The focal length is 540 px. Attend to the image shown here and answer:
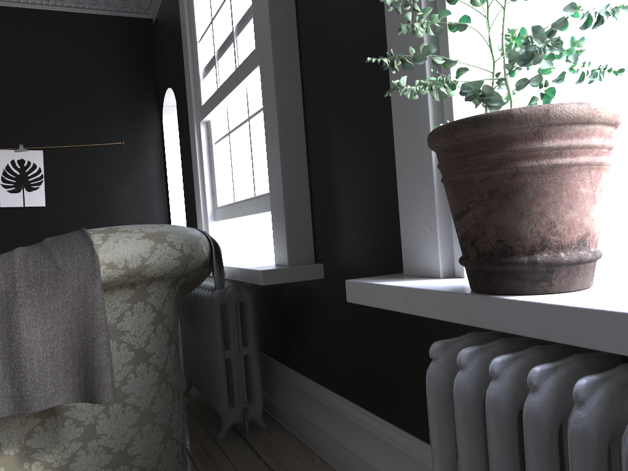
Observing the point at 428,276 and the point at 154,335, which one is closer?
the point at 428,276

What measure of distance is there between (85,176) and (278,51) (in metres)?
3.96

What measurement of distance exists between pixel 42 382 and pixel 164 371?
0.59 metres

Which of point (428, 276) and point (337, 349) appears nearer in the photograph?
point (428, 276)

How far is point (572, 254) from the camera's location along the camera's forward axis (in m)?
1.01

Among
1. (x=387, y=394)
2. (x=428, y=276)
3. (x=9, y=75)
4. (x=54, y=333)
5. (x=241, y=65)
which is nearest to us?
(x=428, y=276)

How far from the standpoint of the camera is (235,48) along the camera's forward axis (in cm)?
308

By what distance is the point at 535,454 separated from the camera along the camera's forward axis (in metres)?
0.86

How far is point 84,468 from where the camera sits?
193cm

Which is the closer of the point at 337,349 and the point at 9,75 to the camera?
the point at 337,349

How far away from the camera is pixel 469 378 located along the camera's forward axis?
1.02 m

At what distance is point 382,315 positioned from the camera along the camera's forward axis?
2015 mm

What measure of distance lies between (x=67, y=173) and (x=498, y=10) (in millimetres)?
5110

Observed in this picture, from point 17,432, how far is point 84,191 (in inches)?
169

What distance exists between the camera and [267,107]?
254 centimetres

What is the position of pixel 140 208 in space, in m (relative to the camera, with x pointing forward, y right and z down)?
(5.94, -1.90, -0.41)

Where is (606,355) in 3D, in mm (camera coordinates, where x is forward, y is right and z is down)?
(937, 503, 188)

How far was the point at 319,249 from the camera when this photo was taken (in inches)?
97.6

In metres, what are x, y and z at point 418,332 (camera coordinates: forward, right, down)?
(1.81, 0.35, 0.29)

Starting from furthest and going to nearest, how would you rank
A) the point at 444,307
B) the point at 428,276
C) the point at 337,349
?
the point at 337,349 → the point at 428,276 → the point at 444,307

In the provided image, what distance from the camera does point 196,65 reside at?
3.86 m

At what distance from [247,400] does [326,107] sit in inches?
65.3

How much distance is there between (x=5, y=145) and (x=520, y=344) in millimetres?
5690
